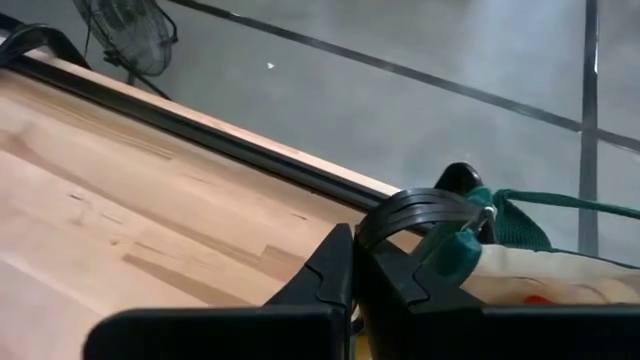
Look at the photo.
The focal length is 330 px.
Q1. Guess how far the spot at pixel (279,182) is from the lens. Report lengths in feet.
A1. about 1.2 feet

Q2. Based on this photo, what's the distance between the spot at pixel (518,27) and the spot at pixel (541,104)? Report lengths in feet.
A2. about 2.3 feet

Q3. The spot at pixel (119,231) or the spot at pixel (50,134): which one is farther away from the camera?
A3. the spot at pixel (50,134)

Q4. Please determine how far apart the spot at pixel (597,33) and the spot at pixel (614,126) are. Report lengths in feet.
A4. about 2.8 feet

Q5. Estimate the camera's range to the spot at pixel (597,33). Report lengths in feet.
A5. about 6.7 feet

